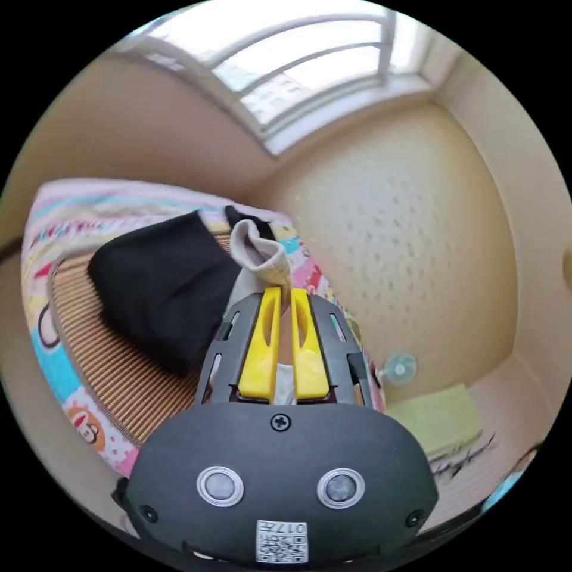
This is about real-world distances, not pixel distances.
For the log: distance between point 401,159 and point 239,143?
Straight-line distance, point 401,159 to point 239,143: 180 cm.

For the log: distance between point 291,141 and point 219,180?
Straight-line distance, point 291,141 to point 219,180: 85 cm.

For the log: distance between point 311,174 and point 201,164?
Straight-line distance, point 311,174 to point 201,164: 124 cm.

